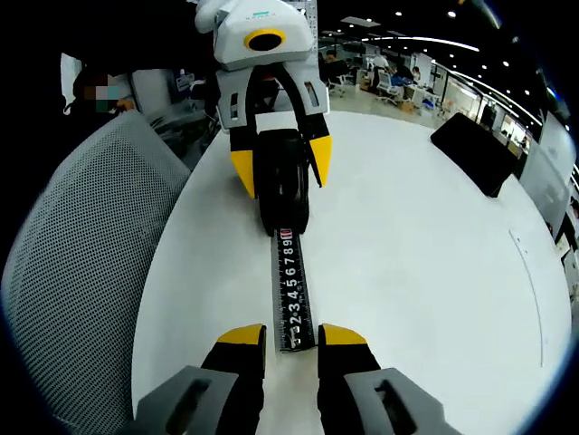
Distance from camera to the blade at pixel <291, 290>: does it exceed 90 millimetres? Answer yes or no. -> yes
Farther one, pixel <255, 204> or pixel <342, 162>? -> pixel <342, 162>
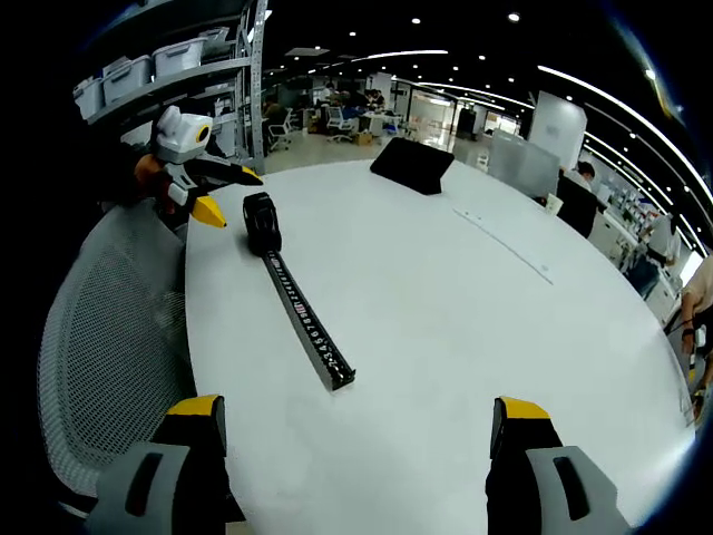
Distance from camera to pixel <382, 135>: does it exceed 7000 millimetres? Answer yes or no. -> no
Farther one, pixel <204, 389> or the case at pixel <259, 219>? -> case at pixel <259, 219>
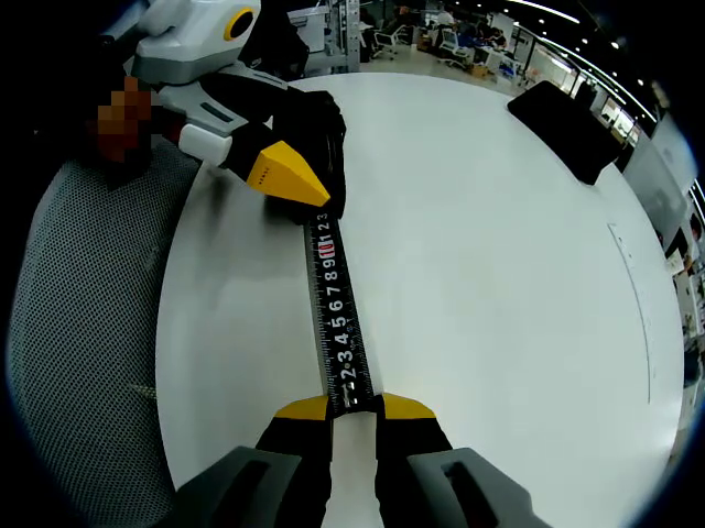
Distance from camera to the blade at pixel <336, 319>: does it exceed 49 millimetres? Answer yes or no. -> yes
Farther one, pixel <361, 359> or pixel <307, 304>? -> pixel <307, 304>
